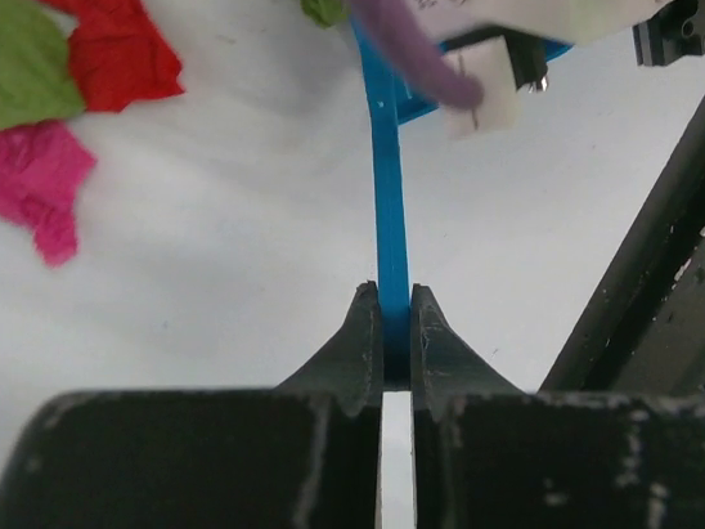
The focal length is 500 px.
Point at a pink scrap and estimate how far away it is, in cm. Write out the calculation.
Location: (40, 165)
Endpoints: (43, 122), (43, 258)
Apparent size = 258 - 122 = 136 px
Actual size ≈ 6.4 cm
Depth = focal length * actual size / apparent size = 500 * 6.4 / 136 = 23.5 cm
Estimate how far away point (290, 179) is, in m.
0.259
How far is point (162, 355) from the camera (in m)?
0.277
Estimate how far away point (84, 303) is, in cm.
26.4
